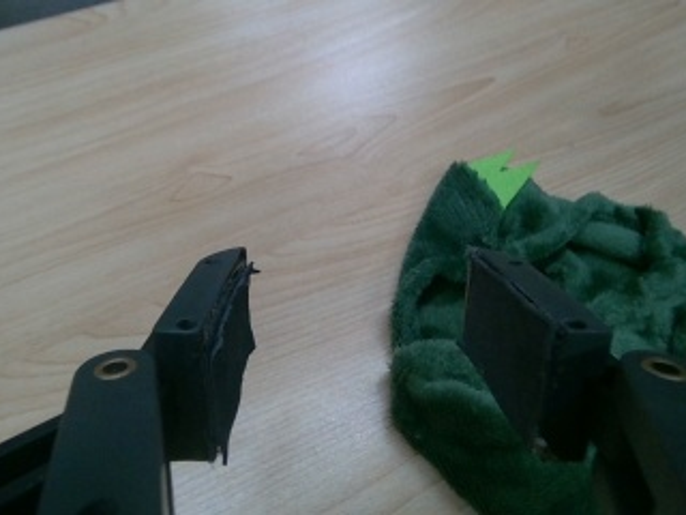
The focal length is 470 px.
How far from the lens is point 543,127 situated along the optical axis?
266 mm

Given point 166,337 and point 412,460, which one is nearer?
point 166,337

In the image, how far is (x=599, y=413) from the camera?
0.236 feet

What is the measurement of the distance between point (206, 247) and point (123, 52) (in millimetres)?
161

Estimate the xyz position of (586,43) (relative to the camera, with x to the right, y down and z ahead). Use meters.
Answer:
(0.157, -0.138, 0.312)

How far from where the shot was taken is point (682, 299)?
0.615ft

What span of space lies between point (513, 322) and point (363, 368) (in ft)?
0.35

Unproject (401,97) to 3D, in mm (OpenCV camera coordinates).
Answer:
(34, -92, 272)

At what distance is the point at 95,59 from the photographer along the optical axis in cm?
27.5

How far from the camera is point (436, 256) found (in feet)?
0.64

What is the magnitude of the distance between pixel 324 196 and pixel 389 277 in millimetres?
54

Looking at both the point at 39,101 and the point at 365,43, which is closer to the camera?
the point at 39,101

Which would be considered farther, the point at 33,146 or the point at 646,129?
the point at 646,129

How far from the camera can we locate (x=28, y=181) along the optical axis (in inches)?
8.76

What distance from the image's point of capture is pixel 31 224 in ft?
0.69

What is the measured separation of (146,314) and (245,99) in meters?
0.14

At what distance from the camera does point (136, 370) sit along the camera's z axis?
0.06 meters
